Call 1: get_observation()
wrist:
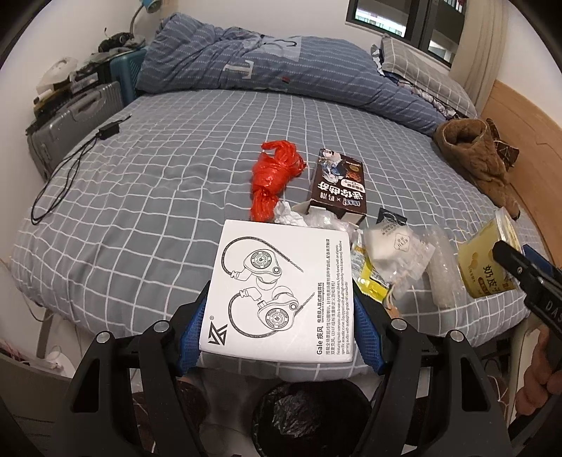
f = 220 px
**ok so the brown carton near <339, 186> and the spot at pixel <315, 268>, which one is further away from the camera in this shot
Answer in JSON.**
{"answer": "brown carton near <339, 186>"}

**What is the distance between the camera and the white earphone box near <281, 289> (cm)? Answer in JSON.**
{"answer_cm": 9.7}

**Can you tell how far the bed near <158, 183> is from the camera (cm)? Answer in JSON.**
{"answer_cm": 35.2}

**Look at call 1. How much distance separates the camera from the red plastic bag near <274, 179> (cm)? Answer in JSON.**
{"answer_cm": 32.7}

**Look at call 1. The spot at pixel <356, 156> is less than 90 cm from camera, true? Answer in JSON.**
{"answer": true}

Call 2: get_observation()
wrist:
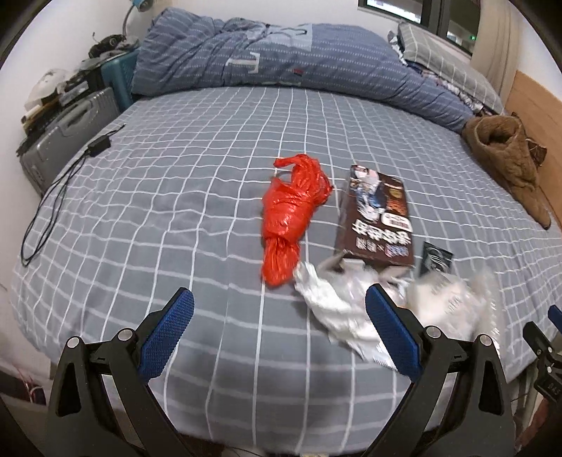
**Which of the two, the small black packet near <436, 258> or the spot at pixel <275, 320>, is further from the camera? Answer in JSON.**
{"answer": "small black packet near <436, 258>"}

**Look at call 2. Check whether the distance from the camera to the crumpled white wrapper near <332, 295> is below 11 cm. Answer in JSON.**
{"answer": false}

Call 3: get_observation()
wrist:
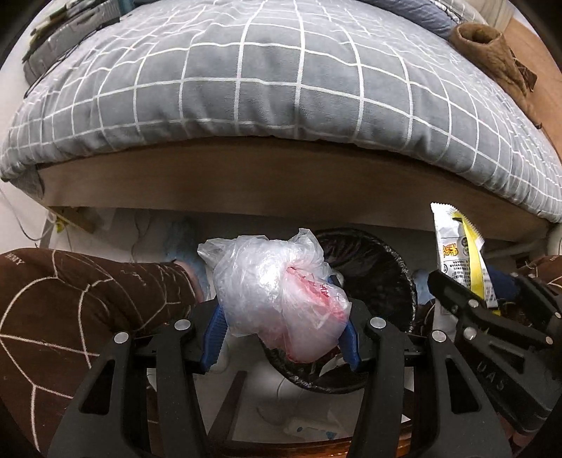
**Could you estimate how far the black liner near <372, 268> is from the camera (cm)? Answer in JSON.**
{"answer_cm": 39.7}

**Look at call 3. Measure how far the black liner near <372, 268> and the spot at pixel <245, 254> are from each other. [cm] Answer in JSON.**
{"answer_cm": 37.0}

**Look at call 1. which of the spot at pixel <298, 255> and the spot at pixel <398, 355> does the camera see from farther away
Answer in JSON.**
{"answer": "spot at pixel <298, 255>"}

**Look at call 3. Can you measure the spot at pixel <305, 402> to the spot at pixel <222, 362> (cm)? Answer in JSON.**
{"answer_cm": 25.8}

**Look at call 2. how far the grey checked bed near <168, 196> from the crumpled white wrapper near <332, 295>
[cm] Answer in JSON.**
{"answer_cm": 28.3}

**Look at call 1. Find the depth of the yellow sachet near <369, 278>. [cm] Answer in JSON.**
{"answer_cm": 27.1}

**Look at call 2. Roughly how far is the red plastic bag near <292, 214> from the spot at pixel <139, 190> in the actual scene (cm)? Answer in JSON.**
{"answer_cm": 27.7}

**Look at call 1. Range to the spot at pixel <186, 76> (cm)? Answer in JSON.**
{"answer_cm": 68.8}

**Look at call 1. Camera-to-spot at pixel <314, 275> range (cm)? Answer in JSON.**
{"answer_cm": 10.1}

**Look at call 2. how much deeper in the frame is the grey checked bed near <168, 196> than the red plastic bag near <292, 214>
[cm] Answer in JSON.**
{"answer_cm": 7.1}

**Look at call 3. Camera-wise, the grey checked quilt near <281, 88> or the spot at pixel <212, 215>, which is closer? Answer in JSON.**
{"answer": "grey checked quilt near <281, 88>"}

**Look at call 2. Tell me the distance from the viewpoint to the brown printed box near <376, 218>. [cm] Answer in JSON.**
{"answer_cm": 24.3}

